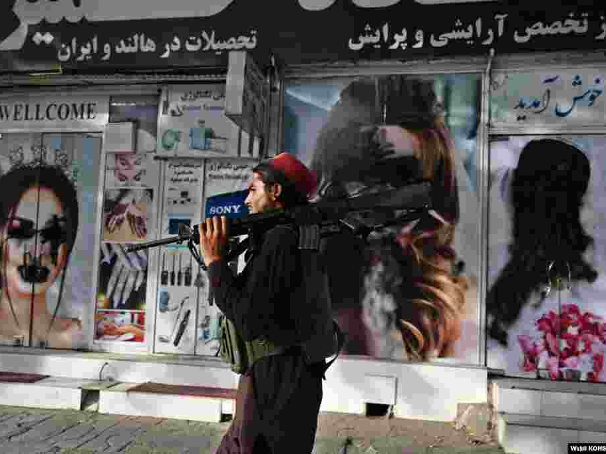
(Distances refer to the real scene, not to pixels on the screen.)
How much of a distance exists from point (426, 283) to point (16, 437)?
3.76 meters

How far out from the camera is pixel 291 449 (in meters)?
2.03

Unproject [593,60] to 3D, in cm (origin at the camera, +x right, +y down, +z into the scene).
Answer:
(273, -157, 547)

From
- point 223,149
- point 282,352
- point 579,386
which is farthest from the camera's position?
point 223,149

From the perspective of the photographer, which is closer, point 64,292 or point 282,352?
point 282,352

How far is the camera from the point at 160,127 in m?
6.12

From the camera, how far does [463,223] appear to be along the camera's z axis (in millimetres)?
5537

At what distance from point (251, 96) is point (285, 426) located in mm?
3869

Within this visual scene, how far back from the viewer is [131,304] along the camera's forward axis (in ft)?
20.2

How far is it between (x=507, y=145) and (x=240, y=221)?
411 centimetres

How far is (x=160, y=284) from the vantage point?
6055 millimetres

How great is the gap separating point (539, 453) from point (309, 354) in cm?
310

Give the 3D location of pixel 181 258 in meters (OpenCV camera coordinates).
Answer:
(-1.28, 0.33, 6.06)

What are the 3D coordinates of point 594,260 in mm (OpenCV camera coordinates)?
(2673, 311, 5321)

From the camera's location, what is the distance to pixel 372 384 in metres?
5.27

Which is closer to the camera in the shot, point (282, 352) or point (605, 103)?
point (282, 352)

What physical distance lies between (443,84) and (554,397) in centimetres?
305

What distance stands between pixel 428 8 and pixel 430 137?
4.10ft

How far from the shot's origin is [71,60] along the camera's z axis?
6.31 m

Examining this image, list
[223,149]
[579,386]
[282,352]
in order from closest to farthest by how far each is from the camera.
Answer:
[282,352], [579,386], [223,149]

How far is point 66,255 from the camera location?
639cm

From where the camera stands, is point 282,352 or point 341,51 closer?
point 282,352

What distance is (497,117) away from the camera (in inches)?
221
